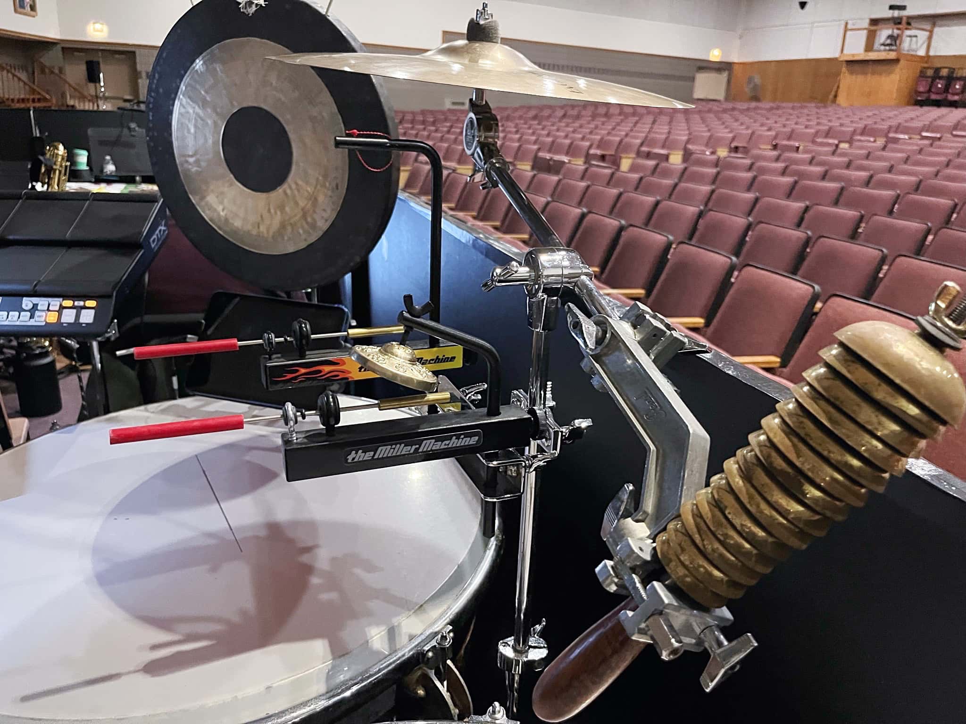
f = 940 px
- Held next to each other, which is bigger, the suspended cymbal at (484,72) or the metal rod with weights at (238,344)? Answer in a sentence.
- If the suspended cymbal at (484,72) and the metal rod with weights at (238,344) were placed side by side, the bigger would be the suspended cymbal.
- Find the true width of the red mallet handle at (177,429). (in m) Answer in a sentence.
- Edge to edge, the red mallet handle at (177,429) spans 0.014 metres.
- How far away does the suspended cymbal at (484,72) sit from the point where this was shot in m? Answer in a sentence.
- The camera sees the suspended cymbal at (484,72) at a depth of 0.982 metres.
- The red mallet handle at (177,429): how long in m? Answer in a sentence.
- In the real world, the longest dimension of the red mallet handle at (177,429) is about 0.129 metres.
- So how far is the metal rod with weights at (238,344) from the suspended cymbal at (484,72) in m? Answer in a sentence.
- Taking depth into account, the metal rod with weights at (238,344) and the suspended cymbal at (484,72) are 0.435 metres apart.
